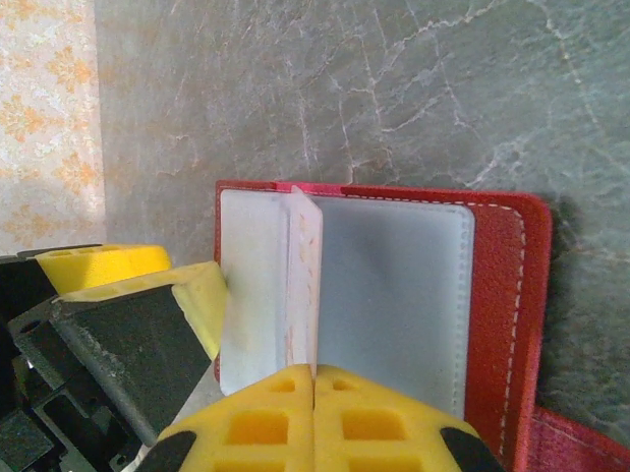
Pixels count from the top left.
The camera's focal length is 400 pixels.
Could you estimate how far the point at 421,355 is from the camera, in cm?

9.2

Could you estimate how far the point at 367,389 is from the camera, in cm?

7.8

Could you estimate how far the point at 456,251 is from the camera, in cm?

8.4

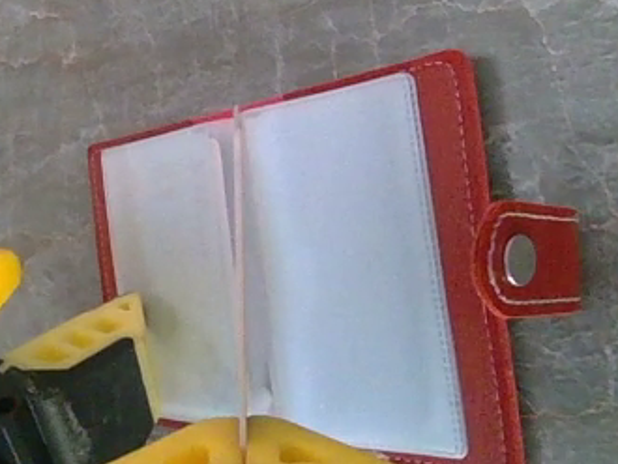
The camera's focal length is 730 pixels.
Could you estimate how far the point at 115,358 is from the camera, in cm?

20.8

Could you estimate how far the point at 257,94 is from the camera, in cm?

22.6

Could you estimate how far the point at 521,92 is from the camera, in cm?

17.3

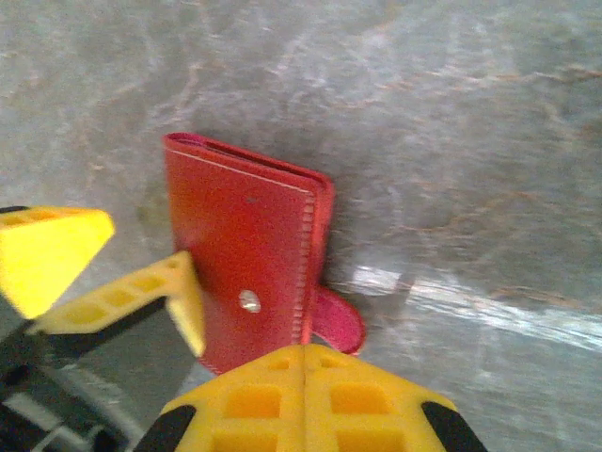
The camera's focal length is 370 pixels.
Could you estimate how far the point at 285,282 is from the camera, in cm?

12.3

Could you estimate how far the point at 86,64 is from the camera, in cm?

18.1

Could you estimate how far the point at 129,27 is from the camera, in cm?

15.5

